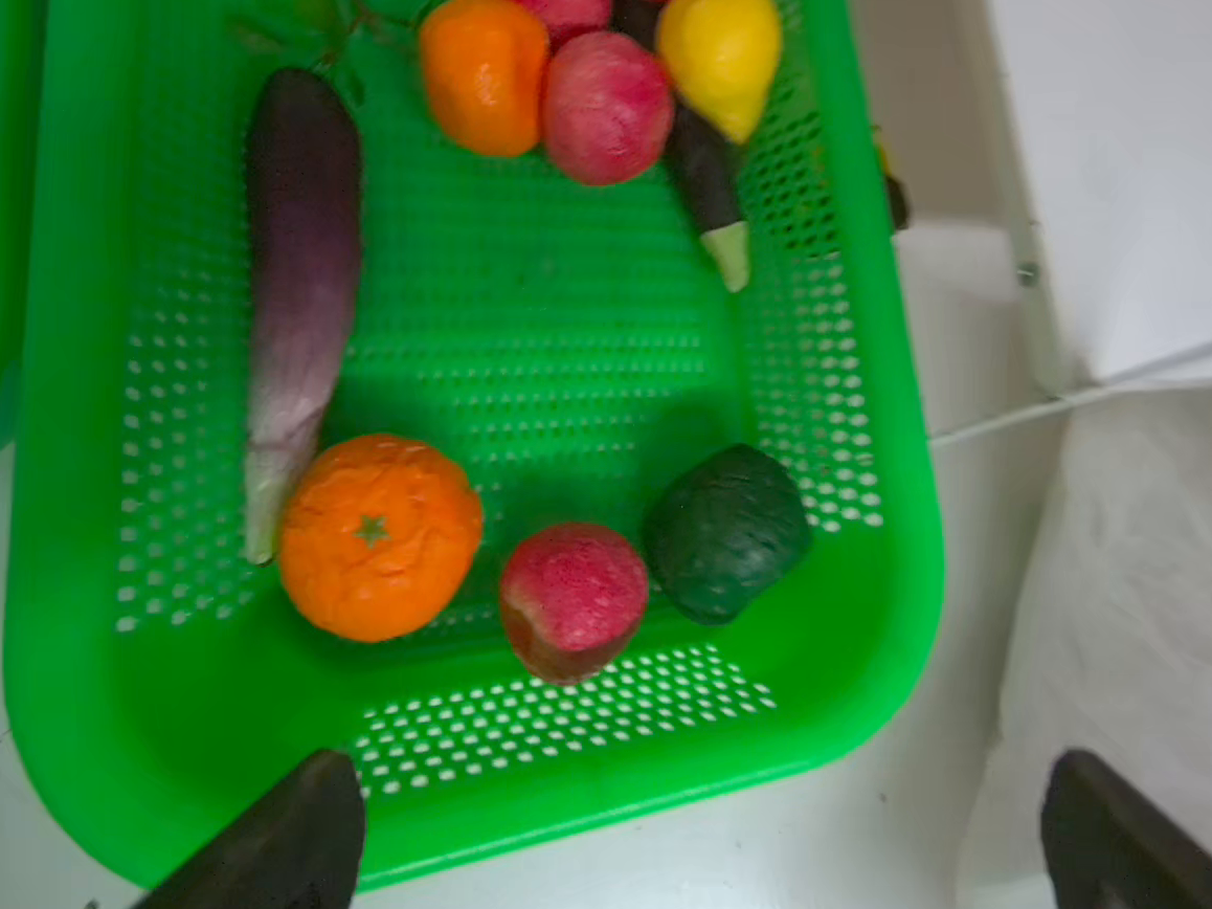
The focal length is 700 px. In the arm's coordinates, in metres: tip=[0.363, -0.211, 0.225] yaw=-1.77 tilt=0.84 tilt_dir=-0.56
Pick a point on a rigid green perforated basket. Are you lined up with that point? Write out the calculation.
Rigid green perforated basket: at (62, 374)
Going straight down, the gripper lands at: (521, 695)
Error right in the image ~ -0.126 m
Error up in the image ~ 0.079 m
Image right, in the arm's axes = (cos(yaw), sin(yaw)) = (cos(-1.77), sin(-1.77)) = (-0.198, -0.980)
Image up, in the arm's axes = (-sin(yaw), cos(yaw)) = (0.980, -0.198)
Move = error right * image right + error up * image up = -0.126 * (-0.198, -0.980) + 0.079 * (0.980, -0.198) = (0.102, 0.108) m
Target = tip + move = (0.363, -0.211) + (0.102, 0.108) = (0.465, -0.103) m
Length of the move = sqrt(0.102**2 + 0.108**2) = 0.149 m
Lined up (within 0.02 m)? 0.149 >= 0.02, so no
